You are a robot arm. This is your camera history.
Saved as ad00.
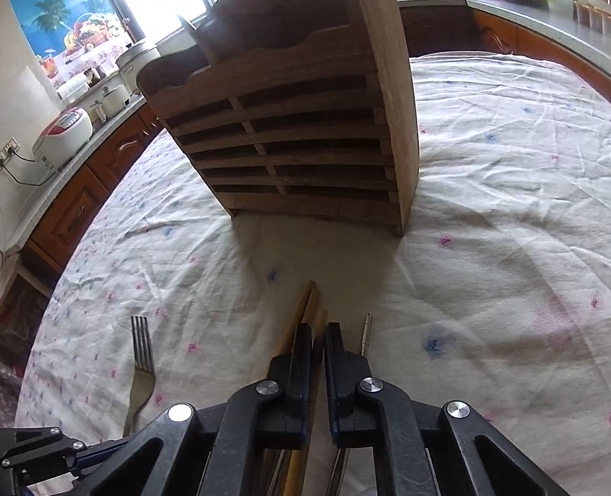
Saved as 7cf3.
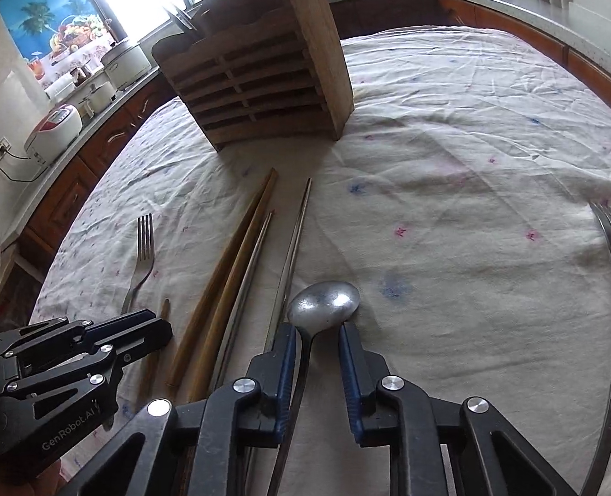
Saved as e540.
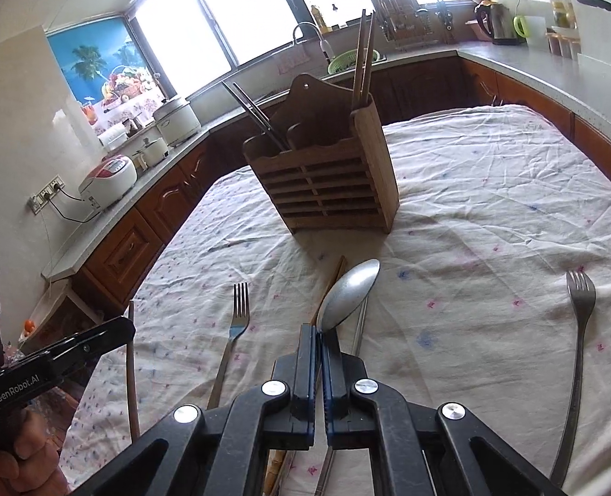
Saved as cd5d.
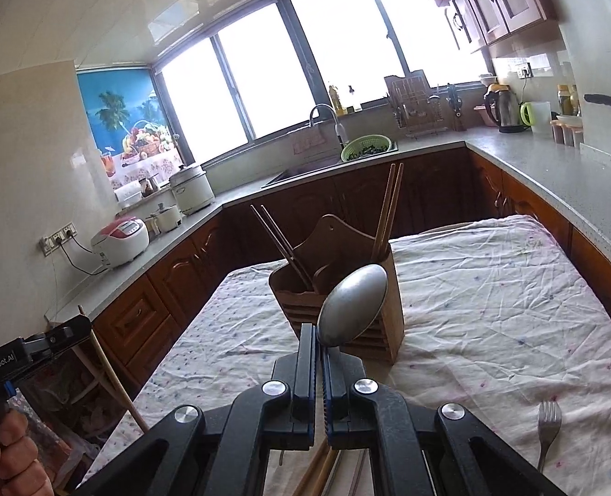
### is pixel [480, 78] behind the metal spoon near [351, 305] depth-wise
yes

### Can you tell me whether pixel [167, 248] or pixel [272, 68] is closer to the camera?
pixel [167, 248]

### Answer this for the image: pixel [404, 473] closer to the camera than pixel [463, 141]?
yes

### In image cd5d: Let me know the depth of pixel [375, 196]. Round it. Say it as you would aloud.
fifty-six inches

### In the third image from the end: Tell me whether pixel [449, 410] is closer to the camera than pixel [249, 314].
yes

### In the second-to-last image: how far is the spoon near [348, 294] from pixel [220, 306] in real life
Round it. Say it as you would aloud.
ten inches

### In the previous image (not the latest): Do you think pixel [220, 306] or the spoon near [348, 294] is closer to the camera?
the spoon near [348, 294]

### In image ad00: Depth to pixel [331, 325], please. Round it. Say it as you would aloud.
four inches

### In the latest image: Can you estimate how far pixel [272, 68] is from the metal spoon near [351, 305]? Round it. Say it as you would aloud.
ninety-two inches

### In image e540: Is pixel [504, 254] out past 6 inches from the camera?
yes

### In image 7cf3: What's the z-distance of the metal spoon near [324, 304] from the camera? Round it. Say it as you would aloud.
five inches

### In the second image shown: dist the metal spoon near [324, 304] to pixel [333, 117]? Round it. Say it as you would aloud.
six inches

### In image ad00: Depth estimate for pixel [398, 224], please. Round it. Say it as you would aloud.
six inches

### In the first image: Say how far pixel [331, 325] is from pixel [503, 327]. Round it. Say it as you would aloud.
three inches

